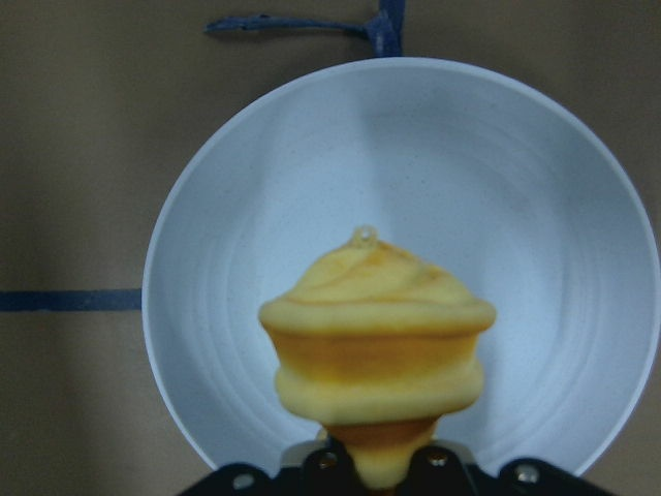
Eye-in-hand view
> Along the approach vector, what's the offset from the TCP to the plate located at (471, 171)?
0.043 m
> up or down in the picture so the gripper points at the plate
up
> Do we move right or left to line up with the plate?
right
